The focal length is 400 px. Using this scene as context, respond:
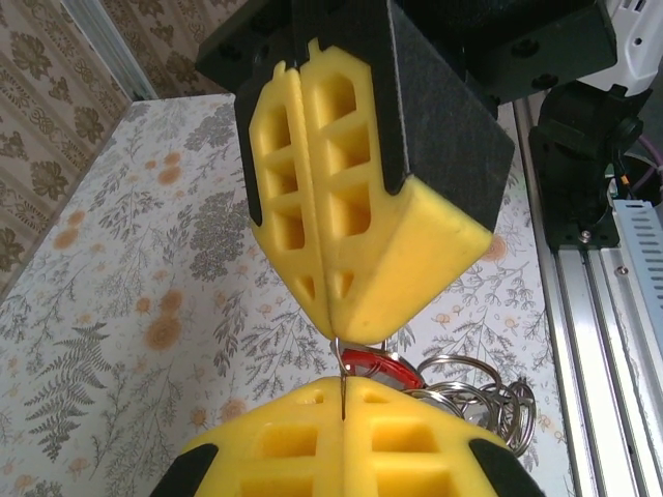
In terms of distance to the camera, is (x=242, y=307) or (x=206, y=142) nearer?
(x=242, y=307)

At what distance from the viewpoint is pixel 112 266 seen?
56.4 cm

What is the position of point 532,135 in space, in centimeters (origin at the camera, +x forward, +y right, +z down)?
(51.2, 25.3, -14.6)

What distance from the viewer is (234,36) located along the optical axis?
4.42 inches

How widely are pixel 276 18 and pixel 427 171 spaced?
0.208ft

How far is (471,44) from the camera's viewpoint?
10.5 centimetres

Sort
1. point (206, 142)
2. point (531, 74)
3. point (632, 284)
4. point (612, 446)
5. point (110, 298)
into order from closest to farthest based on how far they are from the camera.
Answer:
point (531, 74) < point (612, 446) < point (632, 284) < point (110, 298) < point (206, 142)

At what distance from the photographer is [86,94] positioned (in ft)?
2.458

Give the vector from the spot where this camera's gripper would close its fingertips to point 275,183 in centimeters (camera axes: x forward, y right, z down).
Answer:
(0.7, -1.7, -5.1)

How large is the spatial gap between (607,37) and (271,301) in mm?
428

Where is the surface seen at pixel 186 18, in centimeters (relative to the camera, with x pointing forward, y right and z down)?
(72.0, -26.7, -41.7)

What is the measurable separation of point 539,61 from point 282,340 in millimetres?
395

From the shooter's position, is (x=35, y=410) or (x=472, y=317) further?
(x=35, y=410)

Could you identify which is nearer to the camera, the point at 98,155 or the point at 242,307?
the point at 242,307

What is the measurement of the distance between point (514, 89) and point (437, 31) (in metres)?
0.032

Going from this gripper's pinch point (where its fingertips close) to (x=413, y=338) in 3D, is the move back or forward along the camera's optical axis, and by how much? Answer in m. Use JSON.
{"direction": "forward", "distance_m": 0.332}

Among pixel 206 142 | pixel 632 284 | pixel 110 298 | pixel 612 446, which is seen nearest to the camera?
pixel 612 446

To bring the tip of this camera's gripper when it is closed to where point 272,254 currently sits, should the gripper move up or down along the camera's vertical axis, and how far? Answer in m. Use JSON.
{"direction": "up", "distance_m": 0.033}

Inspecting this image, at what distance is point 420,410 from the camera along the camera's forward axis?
0.240ft

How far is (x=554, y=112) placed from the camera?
403 millimetres

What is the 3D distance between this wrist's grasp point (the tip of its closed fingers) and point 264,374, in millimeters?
363

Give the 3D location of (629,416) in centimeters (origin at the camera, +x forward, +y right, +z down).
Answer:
(34.9, 25.7, 14.6)

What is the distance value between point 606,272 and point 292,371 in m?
0.351

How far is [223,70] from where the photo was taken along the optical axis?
125 mm

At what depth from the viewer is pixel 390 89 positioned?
7.4 cm

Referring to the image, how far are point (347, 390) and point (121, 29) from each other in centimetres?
90.9

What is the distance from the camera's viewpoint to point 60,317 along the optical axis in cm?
52.9
